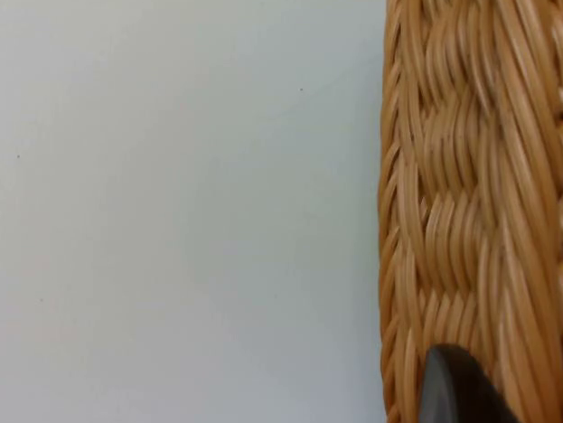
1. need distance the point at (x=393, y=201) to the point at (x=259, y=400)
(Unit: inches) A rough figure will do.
approximately 7 inches
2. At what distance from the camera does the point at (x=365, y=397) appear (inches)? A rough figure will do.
approximately 13 inches
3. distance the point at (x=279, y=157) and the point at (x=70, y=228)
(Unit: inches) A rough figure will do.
approximately 5 inches
